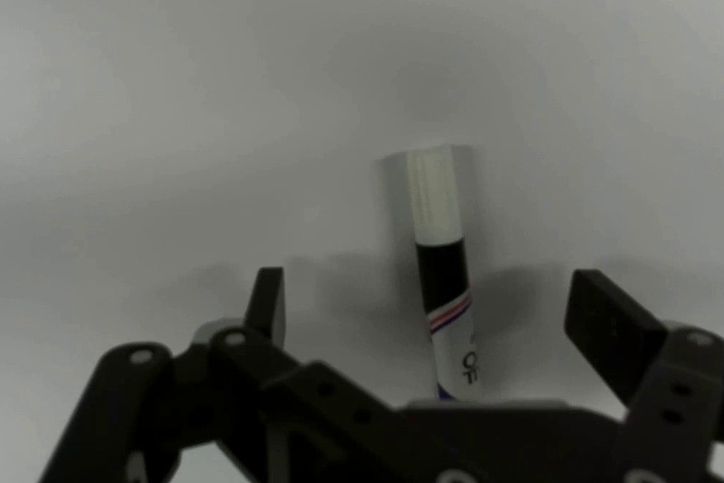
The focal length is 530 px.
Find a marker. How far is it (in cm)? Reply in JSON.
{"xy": [431, 171], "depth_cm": 16.1}
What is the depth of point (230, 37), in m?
0.164
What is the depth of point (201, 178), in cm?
17.5
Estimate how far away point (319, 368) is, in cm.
9.8
